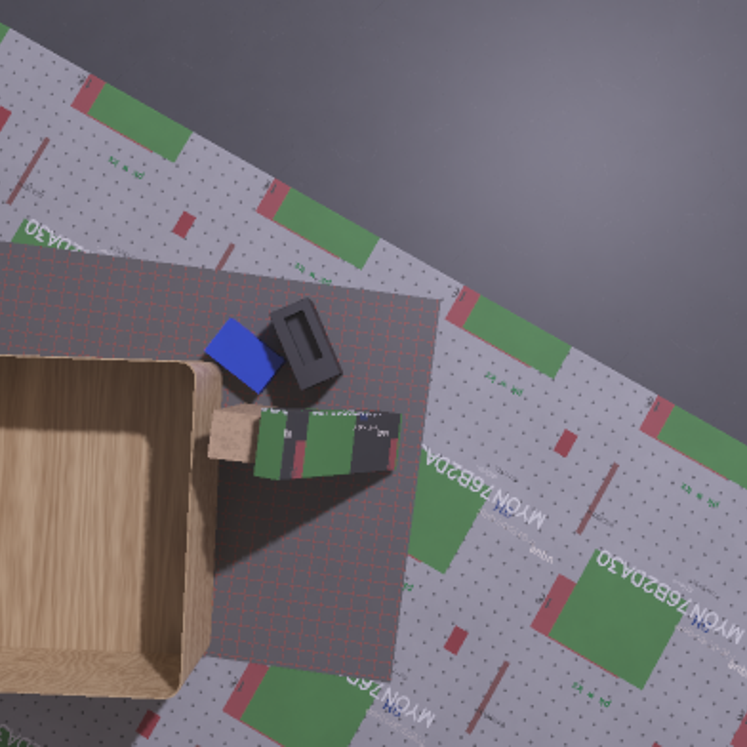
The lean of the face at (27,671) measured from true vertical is 0°.
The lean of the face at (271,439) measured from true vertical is 65°.
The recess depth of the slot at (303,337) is 1.6 centimeters.
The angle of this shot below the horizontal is 89°.
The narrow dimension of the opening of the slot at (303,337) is 2.1 centimeters.
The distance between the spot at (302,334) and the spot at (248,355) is 6.2 centimeters.
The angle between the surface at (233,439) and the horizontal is 0°.
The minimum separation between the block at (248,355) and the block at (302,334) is 0.7 centimeters.
